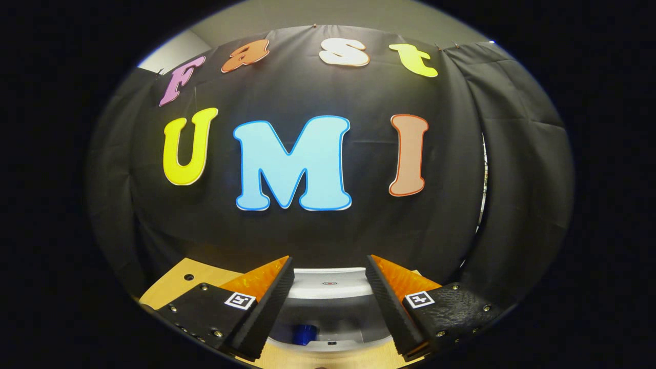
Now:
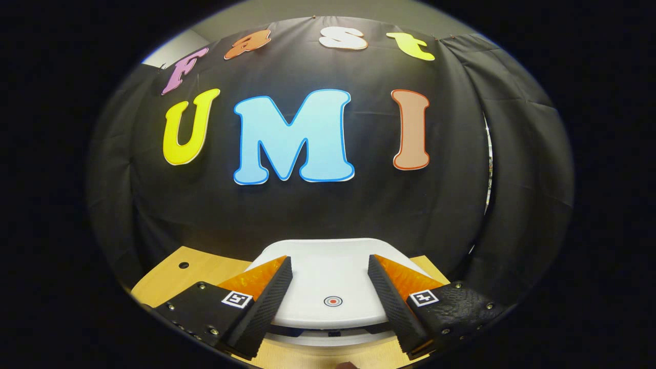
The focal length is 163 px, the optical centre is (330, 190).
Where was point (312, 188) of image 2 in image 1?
[311, 215]
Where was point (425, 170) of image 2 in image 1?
[419, 194]
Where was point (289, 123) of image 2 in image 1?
[288, 152]
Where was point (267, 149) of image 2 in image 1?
[268, 177]
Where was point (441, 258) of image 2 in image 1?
[432, 272]
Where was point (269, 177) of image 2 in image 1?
[270, 204]
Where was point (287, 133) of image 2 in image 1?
[287, 162]
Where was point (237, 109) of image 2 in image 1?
[236, 134]
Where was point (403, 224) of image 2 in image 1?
[396, 244]
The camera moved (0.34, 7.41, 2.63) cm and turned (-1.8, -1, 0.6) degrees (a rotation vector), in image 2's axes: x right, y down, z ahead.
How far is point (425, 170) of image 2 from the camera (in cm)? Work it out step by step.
Match in image 1: (419, 194)
Lens distortion: too large to triangulate
Estimated depth ≈ 48.5 cm
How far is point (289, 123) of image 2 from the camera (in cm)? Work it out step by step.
Match in image 1: (288, 152)
Lens distortion: too large to triangulate
Estimated depth ≈ 39.3 cm
